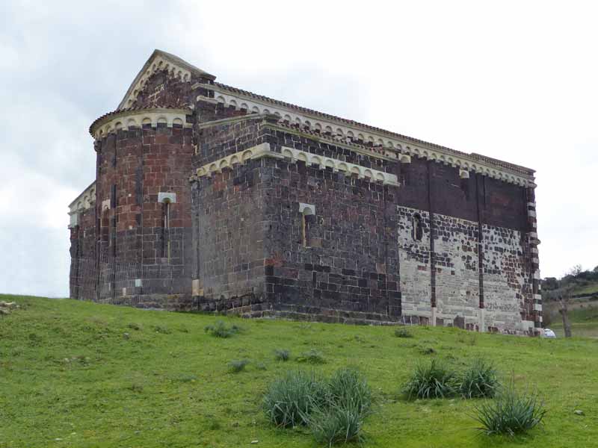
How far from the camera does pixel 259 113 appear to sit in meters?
33.6

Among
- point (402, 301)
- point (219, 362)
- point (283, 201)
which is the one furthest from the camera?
point (402, 301)

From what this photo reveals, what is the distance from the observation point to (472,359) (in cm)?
2311

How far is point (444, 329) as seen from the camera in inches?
1241

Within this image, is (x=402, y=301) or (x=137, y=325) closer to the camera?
(x=137, y=325)

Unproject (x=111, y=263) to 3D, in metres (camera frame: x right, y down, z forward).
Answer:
(-7.21, 1.53, 32.31)

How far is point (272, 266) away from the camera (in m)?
29.6

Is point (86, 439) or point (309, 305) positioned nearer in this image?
point (86, 439)

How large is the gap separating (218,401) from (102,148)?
18987 mm

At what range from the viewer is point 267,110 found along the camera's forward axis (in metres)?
35.1

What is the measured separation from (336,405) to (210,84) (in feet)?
67.9

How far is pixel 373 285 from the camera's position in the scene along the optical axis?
109 ft

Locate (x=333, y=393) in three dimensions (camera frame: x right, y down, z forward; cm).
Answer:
(66, 332, 1645)

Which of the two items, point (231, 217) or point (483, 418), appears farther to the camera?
point (231, 217)

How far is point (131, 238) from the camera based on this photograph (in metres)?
32.0

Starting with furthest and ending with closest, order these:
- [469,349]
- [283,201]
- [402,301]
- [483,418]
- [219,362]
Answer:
1. [402,301]
2. [283,201]
3. [469,349]
4. [219,362]
5. [483,418]

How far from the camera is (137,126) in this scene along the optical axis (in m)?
32.9

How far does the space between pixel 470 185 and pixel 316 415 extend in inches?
1152

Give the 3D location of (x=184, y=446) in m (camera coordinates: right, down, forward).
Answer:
(-2.02, 3.94, 14.88)

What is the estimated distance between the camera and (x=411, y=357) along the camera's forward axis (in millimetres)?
23609

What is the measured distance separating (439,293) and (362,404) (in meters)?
24.6

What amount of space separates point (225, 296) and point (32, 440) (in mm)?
15761

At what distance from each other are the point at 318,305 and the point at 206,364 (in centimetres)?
1032
